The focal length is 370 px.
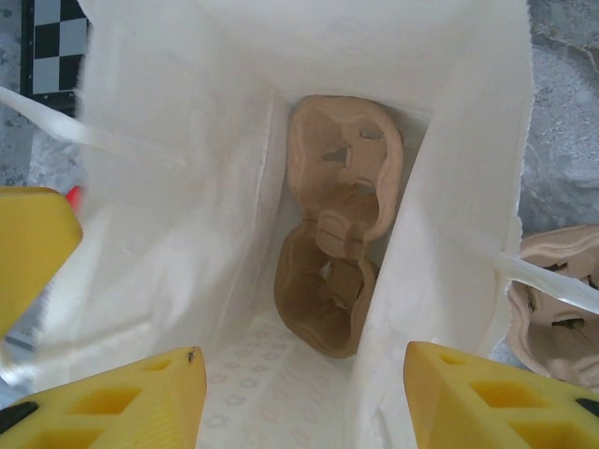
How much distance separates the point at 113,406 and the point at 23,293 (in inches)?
1.38

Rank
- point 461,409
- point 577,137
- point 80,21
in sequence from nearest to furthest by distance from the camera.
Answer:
1. point 461,409
2. point 577,137
3. point 80,21

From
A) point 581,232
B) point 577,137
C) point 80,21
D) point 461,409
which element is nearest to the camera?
point 461,409

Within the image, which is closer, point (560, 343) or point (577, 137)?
point (560, 343)

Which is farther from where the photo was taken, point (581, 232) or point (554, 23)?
point (554, 23)

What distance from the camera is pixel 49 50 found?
16.79 inches

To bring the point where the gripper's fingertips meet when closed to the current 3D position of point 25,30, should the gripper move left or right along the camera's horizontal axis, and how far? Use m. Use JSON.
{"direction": "left", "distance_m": 0.334}

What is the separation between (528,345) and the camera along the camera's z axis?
0.27 m

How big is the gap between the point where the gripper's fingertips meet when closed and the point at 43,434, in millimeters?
55

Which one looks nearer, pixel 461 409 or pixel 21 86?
pixel 461 409

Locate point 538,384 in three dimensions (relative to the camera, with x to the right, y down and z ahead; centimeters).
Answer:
(4.4, 3.0, 6.8)

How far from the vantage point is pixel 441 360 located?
0.259 ft

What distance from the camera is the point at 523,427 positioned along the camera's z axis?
58 millimetres

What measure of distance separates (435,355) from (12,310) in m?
0.10

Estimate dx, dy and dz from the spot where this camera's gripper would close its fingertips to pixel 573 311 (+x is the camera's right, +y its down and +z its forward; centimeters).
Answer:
(21.0, 3.1, 18.7)

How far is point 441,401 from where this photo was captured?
0.07 m

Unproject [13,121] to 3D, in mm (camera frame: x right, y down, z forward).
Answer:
(-407, -147, 513)

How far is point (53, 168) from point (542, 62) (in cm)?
57.2

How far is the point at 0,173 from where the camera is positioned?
512 mm

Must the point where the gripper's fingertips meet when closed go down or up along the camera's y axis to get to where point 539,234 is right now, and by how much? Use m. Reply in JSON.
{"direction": "up", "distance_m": 0.028}

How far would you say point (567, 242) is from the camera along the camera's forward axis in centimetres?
25.4

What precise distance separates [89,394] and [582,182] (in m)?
0.37

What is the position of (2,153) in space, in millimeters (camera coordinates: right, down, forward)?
(-420, -100, 509)

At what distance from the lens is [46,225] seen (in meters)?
0.09

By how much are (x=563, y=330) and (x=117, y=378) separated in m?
0.32

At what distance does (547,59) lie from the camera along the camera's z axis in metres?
0.31
